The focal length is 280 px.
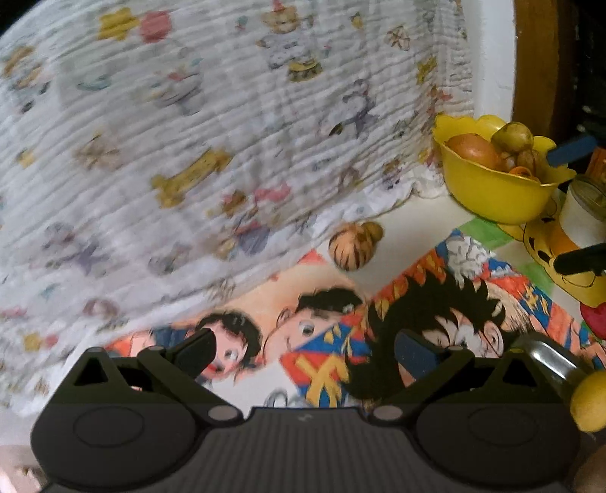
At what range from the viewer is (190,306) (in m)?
0.273

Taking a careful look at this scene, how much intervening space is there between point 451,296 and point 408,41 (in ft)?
0.956

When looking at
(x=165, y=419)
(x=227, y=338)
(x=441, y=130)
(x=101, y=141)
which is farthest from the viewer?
(x=441, y=130)

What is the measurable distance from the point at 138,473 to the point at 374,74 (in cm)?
33.5

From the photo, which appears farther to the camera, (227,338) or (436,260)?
(436,260)

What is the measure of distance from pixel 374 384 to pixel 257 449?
0.663 ft

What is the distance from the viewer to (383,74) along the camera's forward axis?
0.248 metres

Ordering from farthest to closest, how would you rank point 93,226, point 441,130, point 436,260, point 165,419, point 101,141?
point 441,130 → point 436,260 → point 93,226 → point 101,141 → point 165,419

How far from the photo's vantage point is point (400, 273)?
30.0cm

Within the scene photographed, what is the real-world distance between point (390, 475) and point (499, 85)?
571 millimetres

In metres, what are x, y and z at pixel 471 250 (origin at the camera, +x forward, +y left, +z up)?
(0.295, -0.198, 0.015)

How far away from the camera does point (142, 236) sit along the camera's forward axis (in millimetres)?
210

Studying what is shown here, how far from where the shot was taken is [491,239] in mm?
307

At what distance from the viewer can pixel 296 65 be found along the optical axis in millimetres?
201

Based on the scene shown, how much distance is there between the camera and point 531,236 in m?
0.301

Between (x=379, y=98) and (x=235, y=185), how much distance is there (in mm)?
186

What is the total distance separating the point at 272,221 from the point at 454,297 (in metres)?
0.206

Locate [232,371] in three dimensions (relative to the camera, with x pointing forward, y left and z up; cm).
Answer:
(25.0, 7.1, -10.4)

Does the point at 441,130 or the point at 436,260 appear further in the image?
the point at 441,130

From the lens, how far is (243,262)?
28.7 centimetres

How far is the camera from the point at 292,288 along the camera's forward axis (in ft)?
1.014

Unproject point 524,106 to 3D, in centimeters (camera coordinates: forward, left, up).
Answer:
(31.4, -37.4, 26.8)

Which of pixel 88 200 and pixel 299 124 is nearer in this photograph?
pixel 88 200
